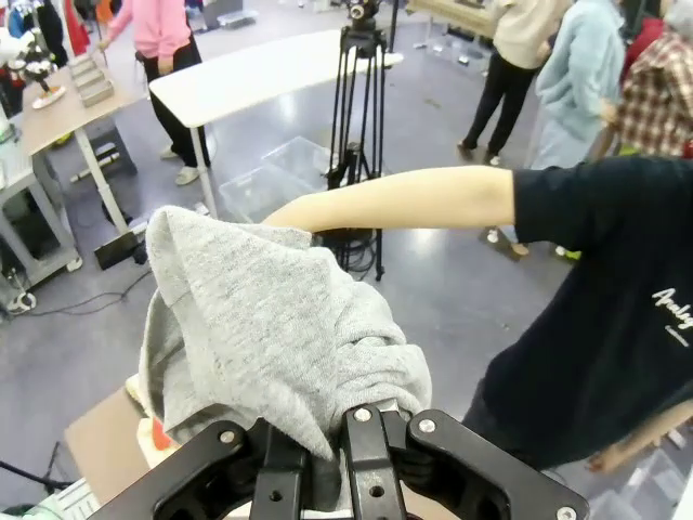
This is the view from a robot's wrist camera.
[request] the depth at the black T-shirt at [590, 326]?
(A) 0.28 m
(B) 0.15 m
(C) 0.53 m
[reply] C
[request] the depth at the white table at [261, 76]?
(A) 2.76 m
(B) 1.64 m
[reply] B
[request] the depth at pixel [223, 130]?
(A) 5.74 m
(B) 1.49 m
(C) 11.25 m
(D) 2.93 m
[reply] D
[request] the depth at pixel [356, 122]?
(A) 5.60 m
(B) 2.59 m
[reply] B
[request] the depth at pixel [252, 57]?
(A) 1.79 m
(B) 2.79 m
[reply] A
